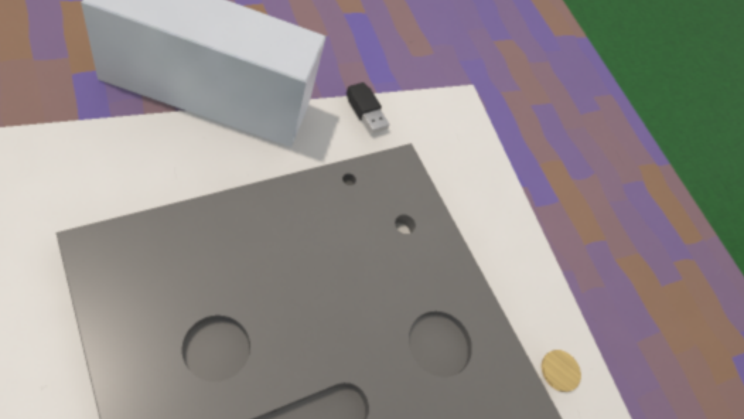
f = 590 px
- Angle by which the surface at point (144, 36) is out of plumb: 0°
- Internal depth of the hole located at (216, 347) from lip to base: 0.7 centimetres
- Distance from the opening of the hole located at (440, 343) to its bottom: 0.5 centimetres
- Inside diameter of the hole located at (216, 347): 2.9 centimetres
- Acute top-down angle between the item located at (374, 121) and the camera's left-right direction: 61°
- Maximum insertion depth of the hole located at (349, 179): 0.6 centimetres
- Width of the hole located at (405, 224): 1.1 centimetres
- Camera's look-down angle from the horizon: 57°
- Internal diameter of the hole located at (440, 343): 3.2 centimetres
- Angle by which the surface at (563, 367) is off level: 0°
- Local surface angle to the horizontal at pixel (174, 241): 0°
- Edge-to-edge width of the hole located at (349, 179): 0.8 centimetres
